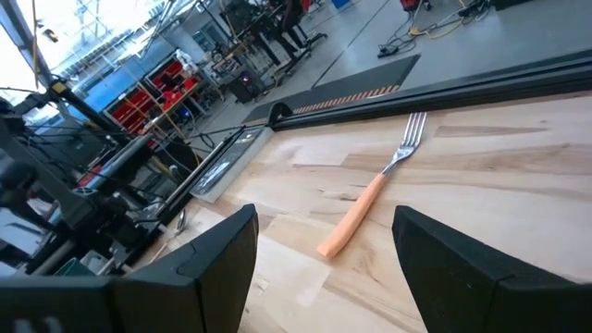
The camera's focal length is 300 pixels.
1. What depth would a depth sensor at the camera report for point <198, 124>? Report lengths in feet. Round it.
Point <198, 124> lies at roughly 17 feet from the camera.
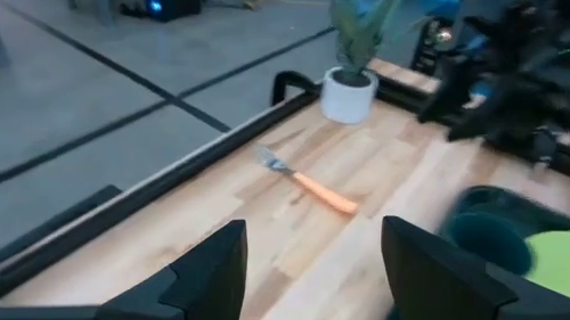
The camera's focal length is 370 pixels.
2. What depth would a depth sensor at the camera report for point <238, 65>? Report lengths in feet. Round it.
Point <238, 65> lies at roughly 9 feet from the camera.
